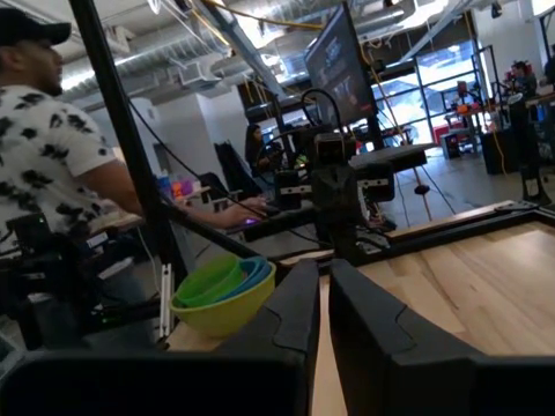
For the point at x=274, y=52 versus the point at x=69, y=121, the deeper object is the point at x=274, y=52.
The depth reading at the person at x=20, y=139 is 93.6 centimeters.
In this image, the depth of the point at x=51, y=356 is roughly 3.5 centimeters.
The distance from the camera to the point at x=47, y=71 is 107.4 centimeters.
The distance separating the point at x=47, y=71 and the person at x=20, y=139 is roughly 25.9 centimeters.
